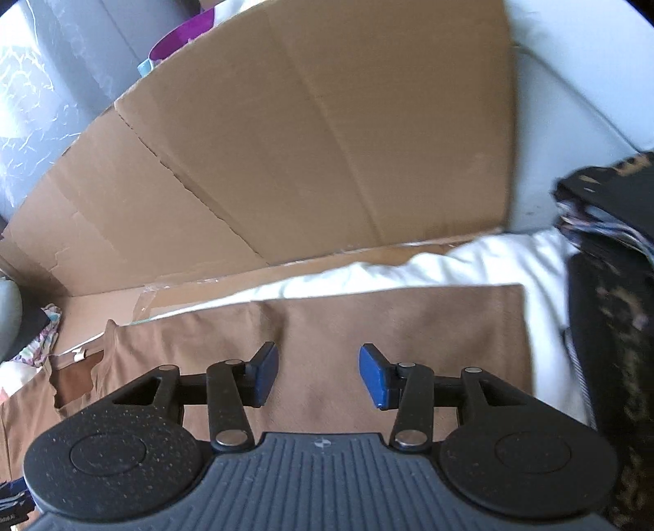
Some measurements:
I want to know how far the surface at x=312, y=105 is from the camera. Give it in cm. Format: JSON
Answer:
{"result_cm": 15.0}
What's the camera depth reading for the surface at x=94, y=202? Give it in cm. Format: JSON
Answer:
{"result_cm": 24.4}
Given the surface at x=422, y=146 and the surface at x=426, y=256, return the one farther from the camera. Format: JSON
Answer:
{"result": "surface at x=426, y=256"}
